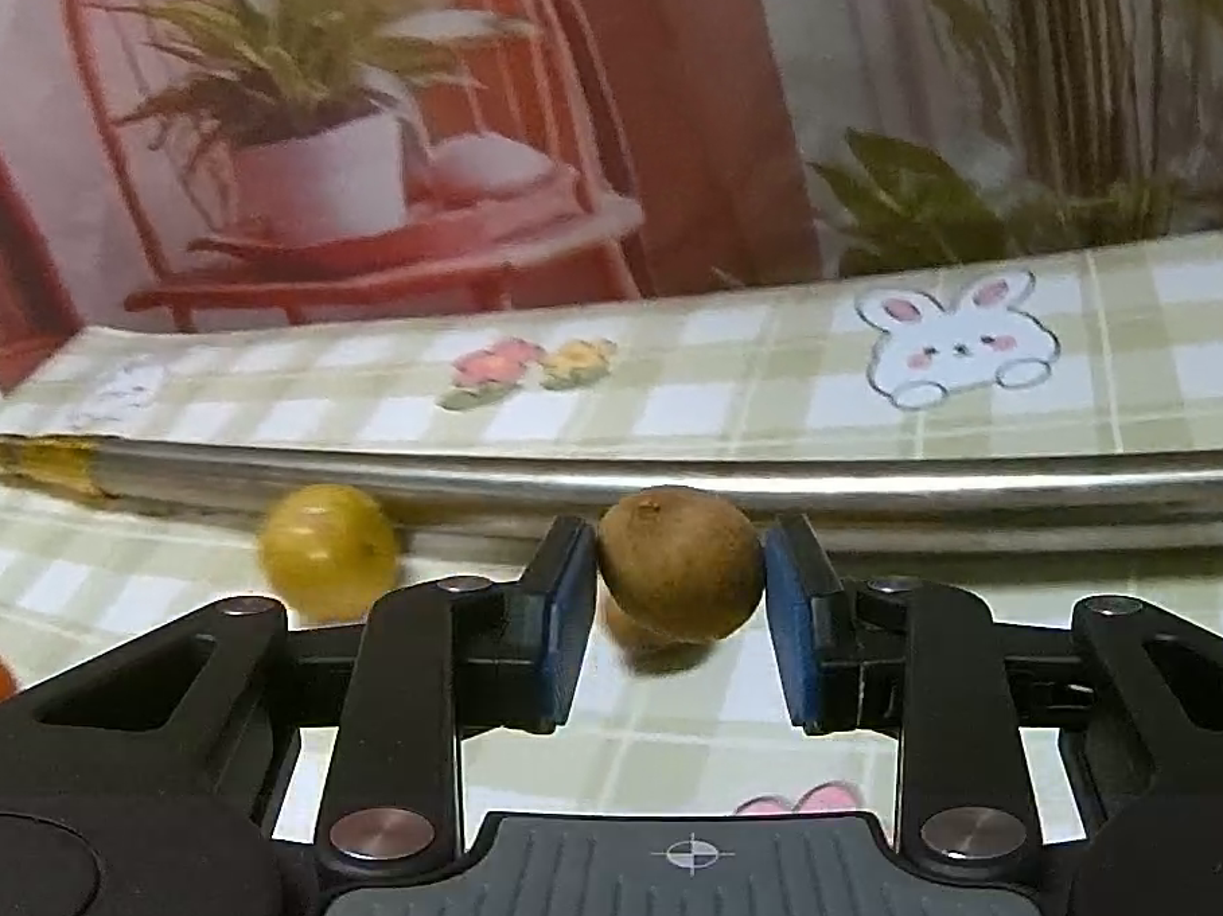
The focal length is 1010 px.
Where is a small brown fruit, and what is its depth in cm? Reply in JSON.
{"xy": [677, 550], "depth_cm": 14.4}
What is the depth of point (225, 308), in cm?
80.3
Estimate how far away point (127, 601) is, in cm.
37.4
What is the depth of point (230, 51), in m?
0.672
